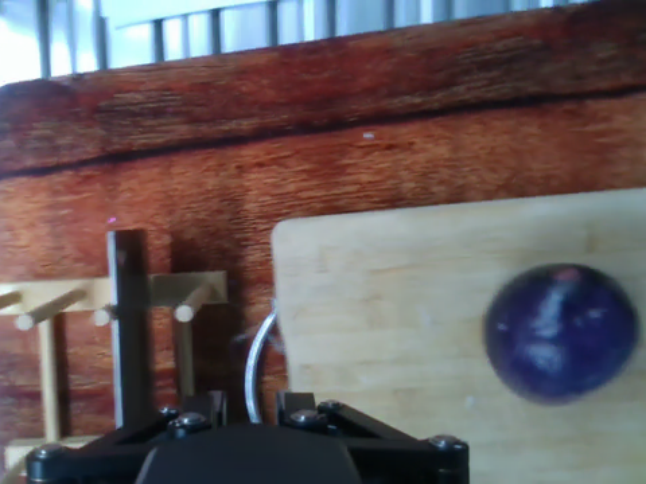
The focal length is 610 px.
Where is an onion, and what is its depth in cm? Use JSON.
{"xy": [561, 317], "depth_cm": 33.5}
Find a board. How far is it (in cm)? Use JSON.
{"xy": [392, 274], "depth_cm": 40.3}
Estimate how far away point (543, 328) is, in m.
0.339
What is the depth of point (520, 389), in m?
0.363
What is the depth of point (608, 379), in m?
0.342
